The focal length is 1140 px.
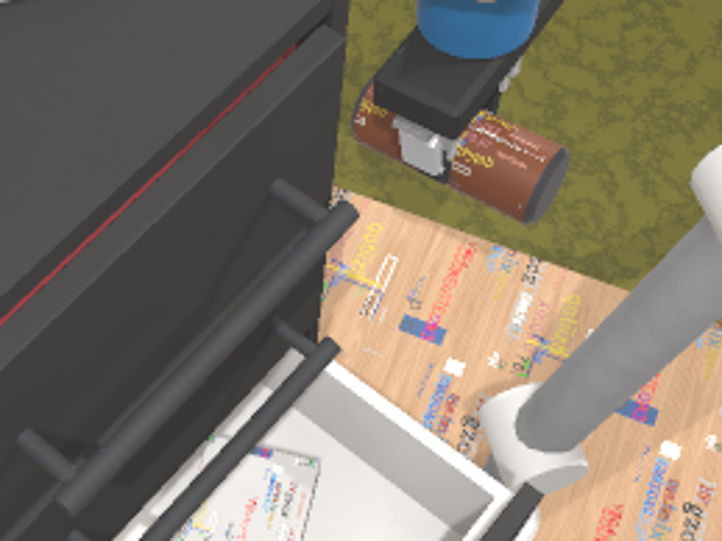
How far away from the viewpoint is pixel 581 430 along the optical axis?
75.2 cm

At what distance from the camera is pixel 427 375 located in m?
1.040

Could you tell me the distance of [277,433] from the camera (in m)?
0.727

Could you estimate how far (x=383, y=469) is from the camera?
710 mm

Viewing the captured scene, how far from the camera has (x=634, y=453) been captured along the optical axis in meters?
1.018
